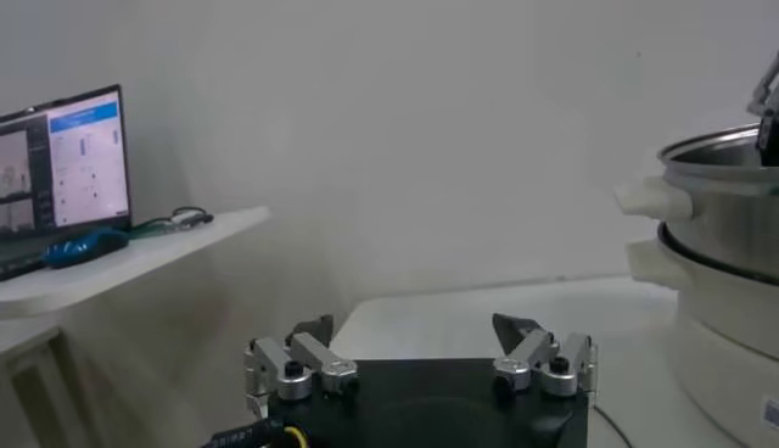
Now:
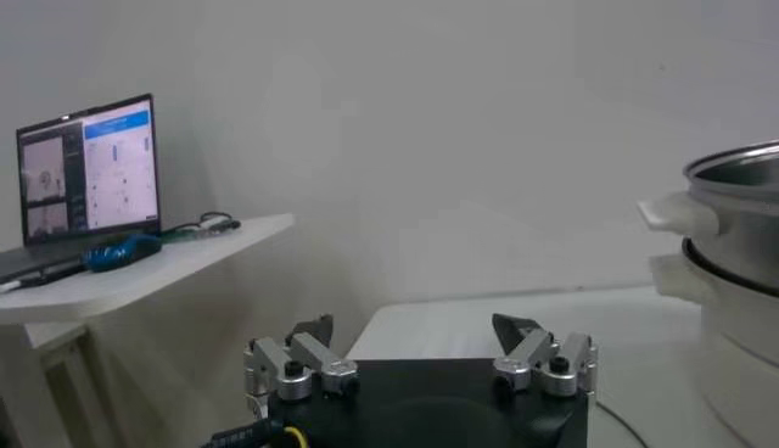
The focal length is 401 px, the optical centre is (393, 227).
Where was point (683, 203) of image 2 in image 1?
[657, 187]
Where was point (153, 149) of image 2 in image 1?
[123, 142]
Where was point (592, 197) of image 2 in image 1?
[571, 187]
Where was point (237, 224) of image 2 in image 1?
[210, 218]
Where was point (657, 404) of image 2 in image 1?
[635, 392]
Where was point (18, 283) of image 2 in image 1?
out of view
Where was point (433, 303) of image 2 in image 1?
[415, 296]
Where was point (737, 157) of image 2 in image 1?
[712, 142]
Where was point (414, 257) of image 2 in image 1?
[395, 250]
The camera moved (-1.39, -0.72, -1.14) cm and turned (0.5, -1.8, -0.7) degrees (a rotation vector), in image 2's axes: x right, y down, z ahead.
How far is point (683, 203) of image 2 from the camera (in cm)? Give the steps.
Match in image 1: (657, 187)
Lens distortion: small
Corrected for the turn = (657, 187) rotated by (-0.5, 1.8, 0.7) degrees = (676, 193)
Shift in y = 193 - 203 = -10 px
Pixels from centre = 193 - 227 = -34 px
Depth = (focal length × move down - pixels from centre × move ahead) / shift = (401 × (-0.72) - (-34) × (-1.14)) / (-10) = (-288.72 - 38.76) / (-10) = -327.48 / (-10) = 32.7 cm
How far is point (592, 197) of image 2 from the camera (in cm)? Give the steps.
Match in image 1: (571, 187)
Lens distortion: small
Corrected for the turn = (571, 187) rotated by (-0.5, 1.8, 0.7) degrees = (587, 192)
Shift in x = 587 - 592 = -5 px, too small to triangulate
Depth by eye ≈ 62.1 cm
